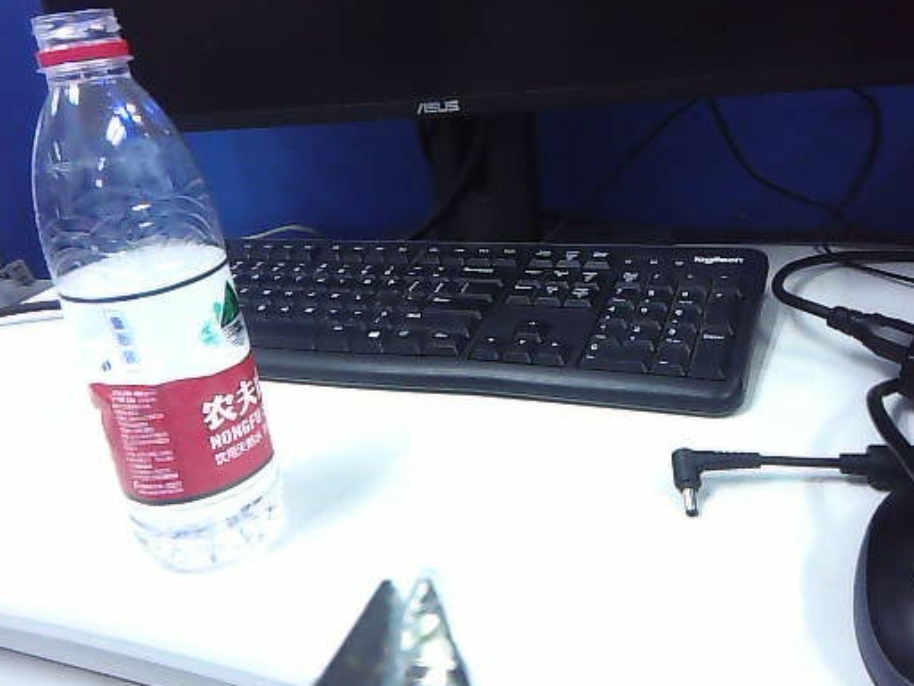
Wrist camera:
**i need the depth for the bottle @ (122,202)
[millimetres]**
approximately 285 mm

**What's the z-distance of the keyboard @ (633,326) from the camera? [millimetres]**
approximately 451 mm

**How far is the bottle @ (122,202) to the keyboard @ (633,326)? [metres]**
approximately 0.274 m

